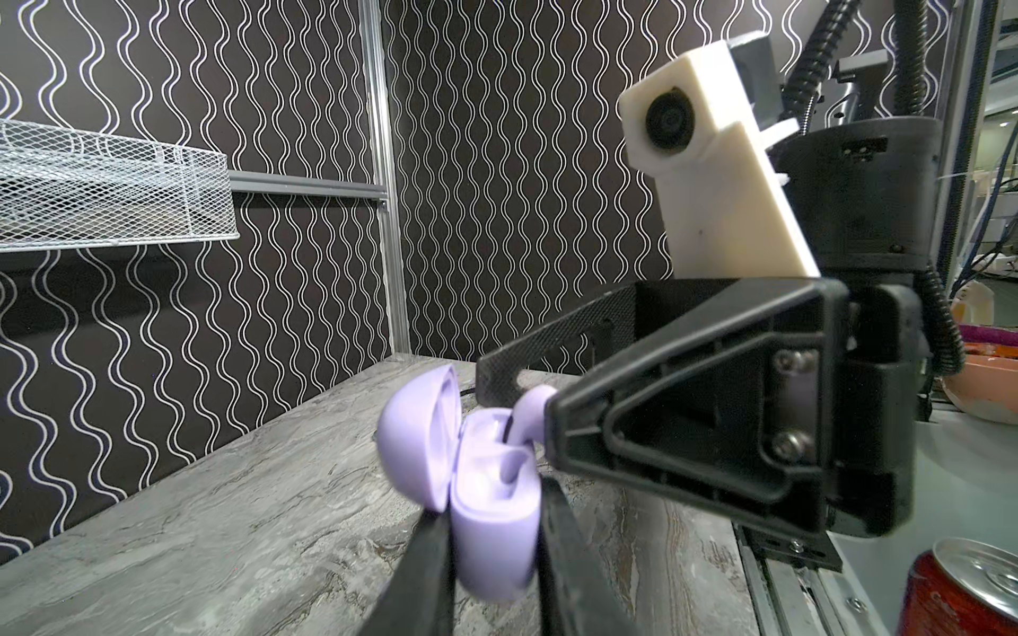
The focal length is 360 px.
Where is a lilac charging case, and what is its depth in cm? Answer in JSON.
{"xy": [450, 465], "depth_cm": 8.1}
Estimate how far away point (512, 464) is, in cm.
8.5
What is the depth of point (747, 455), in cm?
10.1
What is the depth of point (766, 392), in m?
0.101
